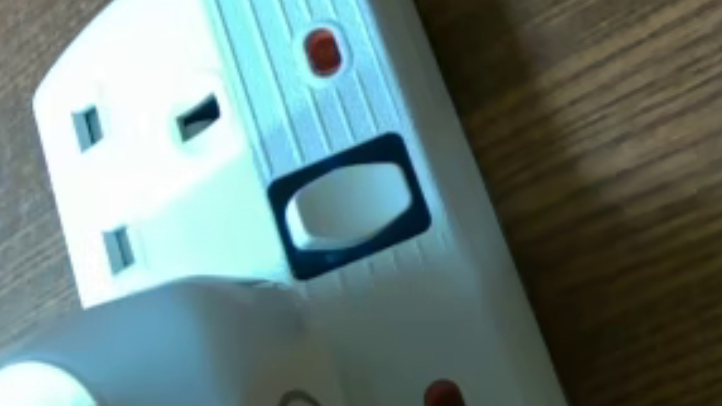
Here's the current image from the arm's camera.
[request] What depth would a depth sensor at the camera report for the point at (150, 271)?
[reply] 131 mm
[request] Report the depth value at the point at (422, 248).
[reply] 110 mm
[request] How far back from the lens is the point at (311, 79)?
[reply] 123 mm
[request] Of the point at (243, 313) and the point at (236, 64), which one is farther from the camera?
[reply] The point at (236, 64)
[request] Can you tell how far the point at (619, 180) is from the camera?
[reply] 116 mm
[request] What is the depth value of the point at (453, 145)?
[reply] 122 mm
[request] What's the length of the vector from the point at (311, 79) to the point at (453, 145)?
[reply] 23 mm
